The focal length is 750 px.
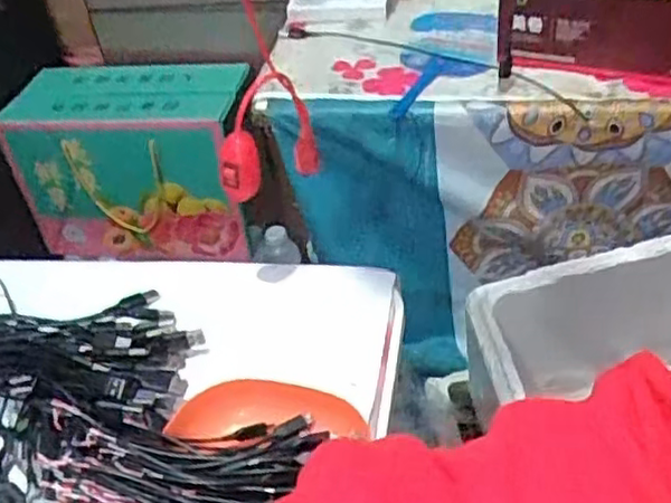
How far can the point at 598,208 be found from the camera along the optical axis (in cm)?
87.6

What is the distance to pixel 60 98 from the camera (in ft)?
3.330

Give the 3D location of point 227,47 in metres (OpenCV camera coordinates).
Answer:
(-0.148, -0.280, 1.029)

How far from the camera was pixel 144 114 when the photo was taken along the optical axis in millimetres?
955

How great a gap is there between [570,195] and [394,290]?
0.351 meters

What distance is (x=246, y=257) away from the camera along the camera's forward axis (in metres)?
1.093

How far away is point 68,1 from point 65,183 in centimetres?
25.7

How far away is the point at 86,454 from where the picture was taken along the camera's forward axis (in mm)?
465

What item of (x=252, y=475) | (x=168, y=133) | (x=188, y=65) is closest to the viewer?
(x=252, y=475)

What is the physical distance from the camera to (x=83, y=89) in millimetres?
1012

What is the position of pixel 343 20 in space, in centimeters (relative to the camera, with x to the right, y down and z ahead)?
(1.0, -28.3, 92.1)

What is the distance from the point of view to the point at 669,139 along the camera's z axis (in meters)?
0.784

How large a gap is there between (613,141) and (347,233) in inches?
13.01

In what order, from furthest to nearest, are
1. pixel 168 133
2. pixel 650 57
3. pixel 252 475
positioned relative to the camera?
pixel 168 133, pixel 650 57, pixel 252 475

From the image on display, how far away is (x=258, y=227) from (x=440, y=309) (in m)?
0.309

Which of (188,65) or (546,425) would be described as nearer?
(546,425)

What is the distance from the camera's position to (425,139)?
2.669ft

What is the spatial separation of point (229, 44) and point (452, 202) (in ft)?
1.255

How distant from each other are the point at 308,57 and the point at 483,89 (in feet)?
0.681

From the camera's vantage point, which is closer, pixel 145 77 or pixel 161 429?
pixel 161 429

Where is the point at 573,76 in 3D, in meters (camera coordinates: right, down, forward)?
(0.251, -0.185, 0.793)

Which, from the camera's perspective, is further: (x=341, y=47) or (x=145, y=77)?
(x=145, y=77)

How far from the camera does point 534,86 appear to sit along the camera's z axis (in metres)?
0.796
